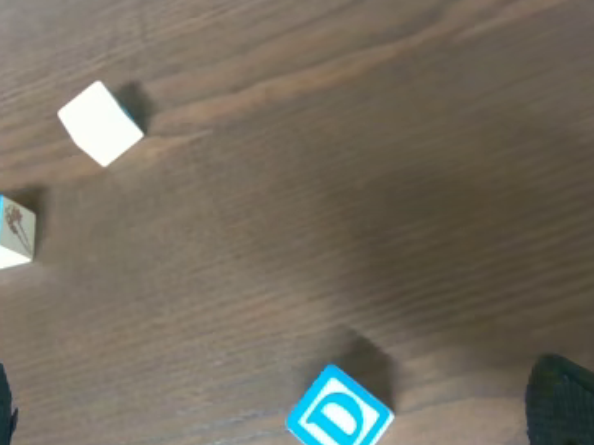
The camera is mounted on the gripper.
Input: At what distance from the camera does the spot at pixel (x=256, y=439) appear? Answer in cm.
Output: 23.6 centimetres
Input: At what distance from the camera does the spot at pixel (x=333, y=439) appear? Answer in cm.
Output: 20.1 centimetres
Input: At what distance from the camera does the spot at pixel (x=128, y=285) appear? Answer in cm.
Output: 27.3 centimetres
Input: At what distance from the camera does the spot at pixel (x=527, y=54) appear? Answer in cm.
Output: 27.3 centimetres
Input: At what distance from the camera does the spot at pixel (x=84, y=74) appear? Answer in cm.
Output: 33.3 centimetres
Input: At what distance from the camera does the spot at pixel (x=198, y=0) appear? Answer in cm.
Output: 33.4 centimetres
